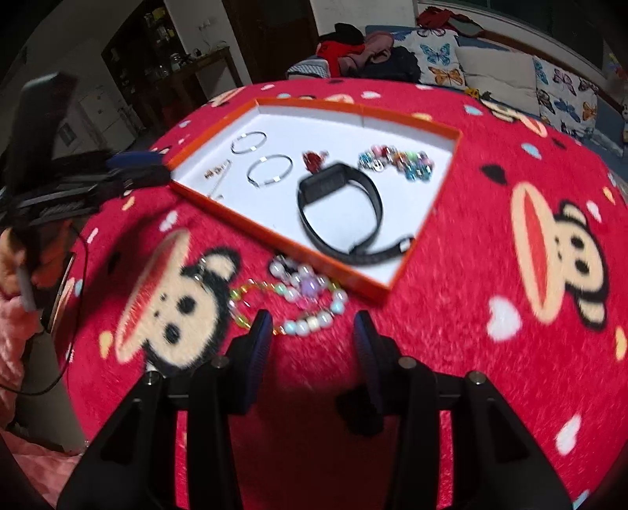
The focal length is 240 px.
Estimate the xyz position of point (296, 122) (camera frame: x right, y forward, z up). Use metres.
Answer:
(-0.025, 0.287, 0.179)

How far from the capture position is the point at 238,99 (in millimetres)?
438

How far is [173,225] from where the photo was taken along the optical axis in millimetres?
230

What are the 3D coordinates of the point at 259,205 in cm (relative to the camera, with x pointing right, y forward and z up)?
(-5.1, 21.3, 4.6)

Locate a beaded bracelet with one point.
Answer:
(310,298)

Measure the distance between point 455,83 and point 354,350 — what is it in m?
1.61

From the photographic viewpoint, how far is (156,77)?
99.48 inches

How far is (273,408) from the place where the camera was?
4.78 inches

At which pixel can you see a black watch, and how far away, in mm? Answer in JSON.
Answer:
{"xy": [340, 208], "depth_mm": 192}

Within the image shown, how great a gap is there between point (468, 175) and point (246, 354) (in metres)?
0.24

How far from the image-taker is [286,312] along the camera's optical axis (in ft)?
0.51

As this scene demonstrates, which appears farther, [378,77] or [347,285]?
[378,77]

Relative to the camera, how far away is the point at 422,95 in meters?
0.29

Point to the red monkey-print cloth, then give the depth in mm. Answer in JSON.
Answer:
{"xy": [451, 275], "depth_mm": 148}

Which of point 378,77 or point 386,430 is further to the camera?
point 378,77

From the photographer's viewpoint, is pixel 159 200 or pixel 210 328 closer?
pixel 210 328

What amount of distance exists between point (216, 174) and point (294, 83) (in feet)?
1.07

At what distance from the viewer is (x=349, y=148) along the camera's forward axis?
233 mm

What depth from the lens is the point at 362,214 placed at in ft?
0.61

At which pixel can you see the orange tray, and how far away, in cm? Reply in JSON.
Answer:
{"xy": [399, 212], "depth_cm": 17.8}

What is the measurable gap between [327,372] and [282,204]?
0.14 meters
